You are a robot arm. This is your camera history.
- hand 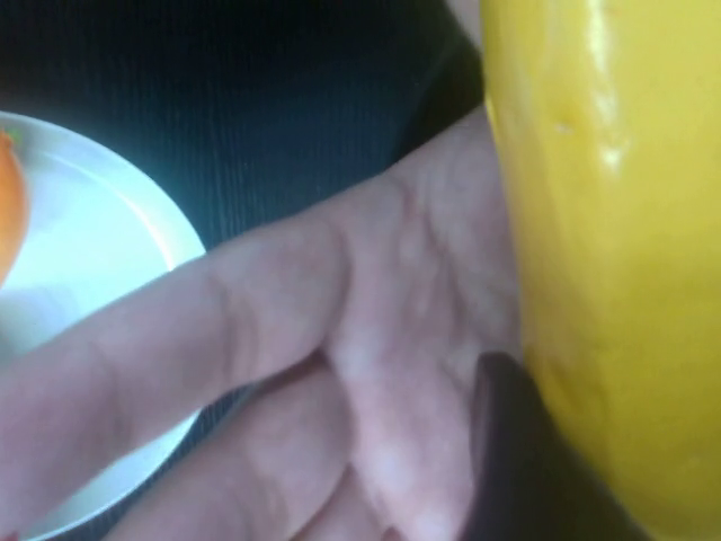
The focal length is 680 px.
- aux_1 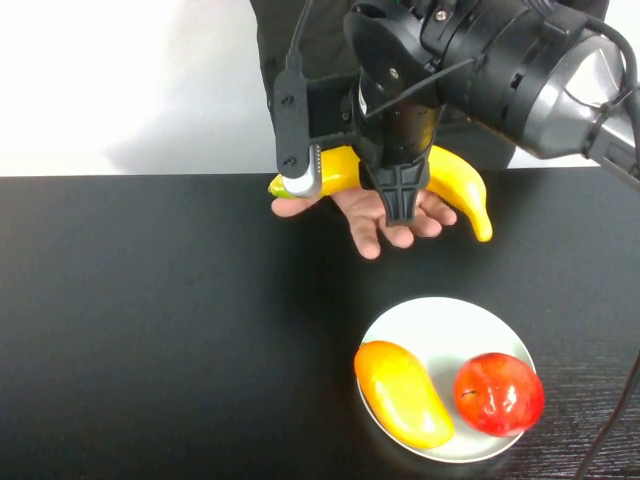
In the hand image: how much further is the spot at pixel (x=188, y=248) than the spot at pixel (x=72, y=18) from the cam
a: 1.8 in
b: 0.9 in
a
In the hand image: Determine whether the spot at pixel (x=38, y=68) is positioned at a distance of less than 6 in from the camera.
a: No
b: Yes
a
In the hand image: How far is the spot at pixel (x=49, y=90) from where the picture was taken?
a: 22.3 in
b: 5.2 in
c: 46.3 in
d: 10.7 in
d
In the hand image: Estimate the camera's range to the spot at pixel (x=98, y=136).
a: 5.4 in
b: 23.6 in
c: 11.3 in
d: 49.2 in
c
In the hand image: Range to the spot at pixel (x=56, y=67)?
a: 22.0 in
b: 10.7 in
b
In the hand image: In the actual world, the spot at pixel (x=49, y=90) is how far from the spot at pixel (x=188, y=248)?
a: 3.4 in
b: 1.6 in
a
